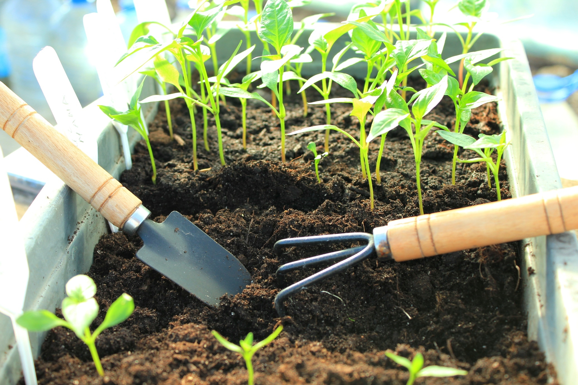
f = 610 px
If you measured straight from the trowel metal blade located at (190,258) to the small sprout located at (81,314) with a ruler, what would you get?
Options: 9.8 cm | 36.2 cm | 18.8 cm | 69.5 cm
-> 9.8 cm
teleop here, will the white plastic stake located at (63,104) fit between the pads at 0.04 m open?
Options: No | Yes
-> Yes
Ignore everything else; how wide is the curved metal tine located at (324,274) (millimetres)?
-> 4 mm
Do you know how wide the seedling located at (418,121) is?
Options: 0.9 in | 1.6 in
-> 1.6 in
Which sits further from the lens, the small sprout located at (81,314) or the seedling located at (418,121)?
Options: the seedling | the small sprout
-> the seedling
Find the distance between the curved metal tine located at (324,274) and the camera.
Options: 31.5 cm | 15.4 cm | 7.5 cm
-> 31.5 cm
